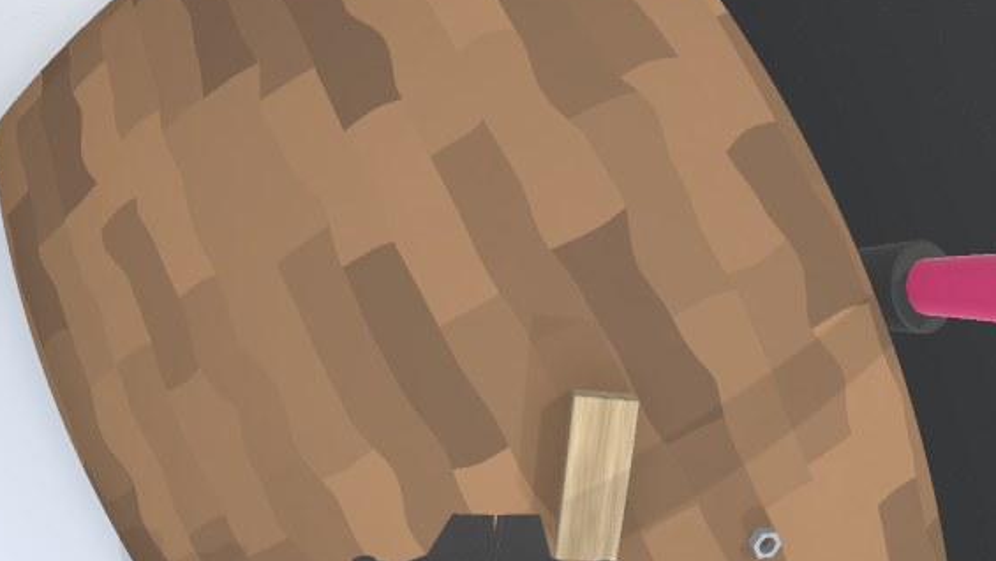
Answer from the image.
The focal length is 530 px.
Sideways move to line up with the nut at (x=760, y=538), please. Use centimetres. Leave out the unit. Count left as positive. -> -21.4
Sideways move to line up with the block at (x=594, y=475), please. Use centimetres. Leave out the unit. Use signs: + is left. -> -5.5
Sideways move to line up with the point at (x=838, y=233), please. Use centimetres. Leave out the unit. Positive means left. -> -28.5
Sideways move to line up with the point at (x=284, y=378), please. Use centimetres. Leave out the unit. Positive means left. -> 21.5
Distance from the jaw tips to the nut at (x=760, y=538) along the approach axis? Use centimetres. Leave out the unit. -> 30.5
